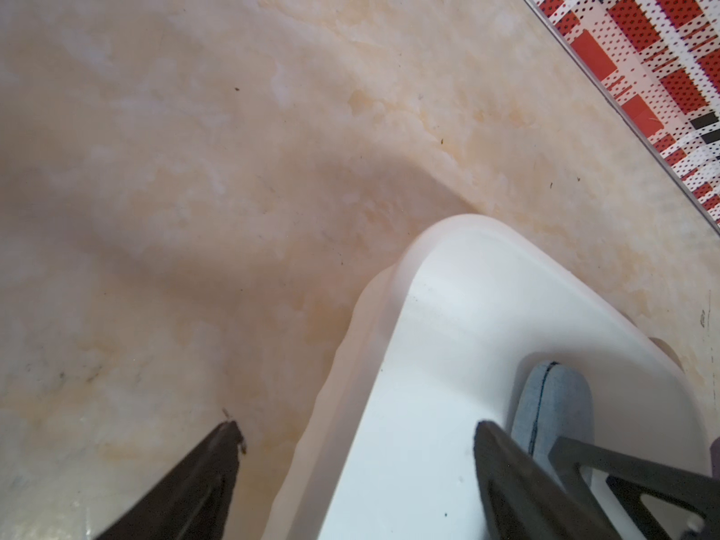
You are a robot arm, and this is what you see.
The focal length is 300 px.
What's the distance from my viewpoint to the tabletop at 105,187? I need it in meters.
Around 0.134 m.
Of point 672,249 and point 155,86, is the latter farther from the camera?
No.
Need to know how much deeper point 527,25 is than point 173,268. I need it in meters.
Something like 0.169 m.
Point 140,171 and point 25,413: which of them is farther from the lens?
Point 140,171 is further.
